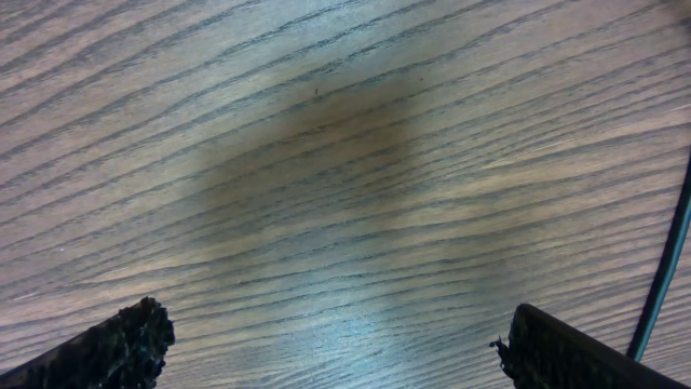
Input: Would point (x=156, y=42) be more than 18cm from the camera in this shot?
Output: No
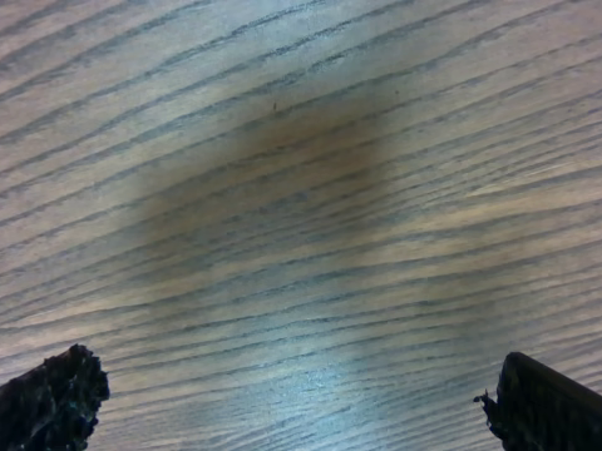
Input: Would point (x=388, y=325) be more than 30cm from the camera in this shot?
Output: No
